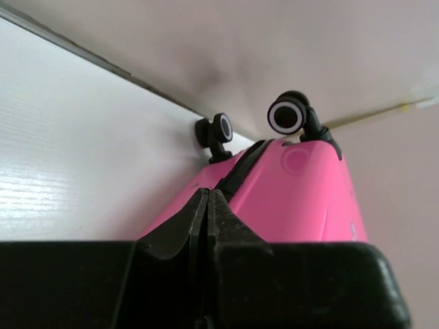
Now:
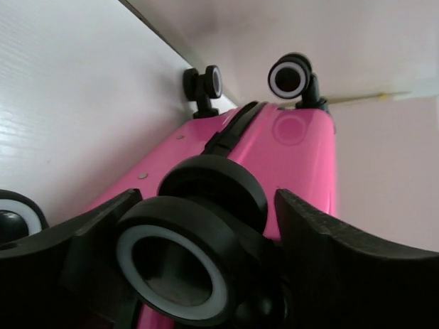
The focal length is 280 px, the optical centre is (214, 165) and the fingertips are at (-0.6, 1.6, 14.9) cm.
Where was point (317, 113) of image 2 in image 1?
[318, 143]
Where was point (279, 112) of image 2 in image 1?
[285, 147]
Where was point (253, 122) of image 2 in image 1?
[258, 162]
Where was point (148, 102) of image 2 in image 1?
[164, 156]
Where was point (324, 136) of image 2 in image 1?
[324, 165]
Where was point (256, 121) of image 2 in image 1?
[261, 160]
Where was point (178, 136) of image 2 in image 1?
[194, 184]
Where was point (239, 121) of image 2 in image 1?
[243, 163]
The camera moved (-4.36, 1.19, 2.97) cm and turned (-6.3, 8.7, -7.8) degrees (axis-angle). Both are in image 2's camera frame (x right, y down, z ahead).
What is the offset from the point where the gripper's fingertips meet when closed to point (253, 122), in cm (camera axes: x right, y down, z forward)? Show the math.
In image 1: (258, 162)
Lens distortion: small
With the camera's turn undone = (258, 162) rotated by (6.3, -8.7, 7.8) degrees = (217, 134)
Parallax in x = 217 − 253 = -36 px
Pixels from centre = 217 − 214 = 3 px
Depth = (focal length × move right − pixels from centre × move ahead) ÷ parallax = (280 × (-4.36) − 3 × 2.97) ÷ (-36) = (-1220.8 − 8.91) ÷ (-36) = -1229.71 ÷ (-36) = 34.2 cm
Right of the camera = (x − centre x) × depth ÷ focal length = (253 − 214) × 34.2 ÷ 280 = 4.8 cm
Down from the camera = (y − centre y) × depth ÷ focal length = (122 − 165) × 34.2 ÷ 280 = -5.3 cm
Offset = (right, down, depth) − fingertips = (4.8, -5.3, 34.2) − (-0.6, 1.6, 14.9) = (5.4, -6.9, 19.3) cm
Is that point where the fingertips would close? no
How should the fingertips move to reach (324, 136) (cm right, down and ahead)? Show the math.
In image 1: (324, 165)
Lens distortion: small
With the camera's turn undone = (324, 165) rotated by (6.3, -8.7, 7.8) degrees = (279, 146)
Parallax in x = 279 − 324 = -45 px
Pixels from centre = 279 − 214 = 65 px
Depth = (focal length × move right − pixels from centre × move ahead) ÷ parallax = (280 × (-4.36) − 65 × 2.97) ÷ (-45) = (-1220.8 − 193.05) ÷ (-45) = -1413.85 ÷ (-45) = 31.4 cm
Right of the camera = (x − centre x) × depth ÷ focal length = (324 − 214) × 31.4 ÷ 280 = 12.3 cm
Down from the camera = (y − centre y) × depth ÷ focal length = (136 − 165) × 31.4 ÷ 280 = -3.3 cm
Offset = (right, down, depth) − fingertips = (12.3, -3.3, 31.4) − (-0.6, 1.6, 14.9) = (12.9, -4.9, 16.5) cm
Is that point where the fingertips would close? no
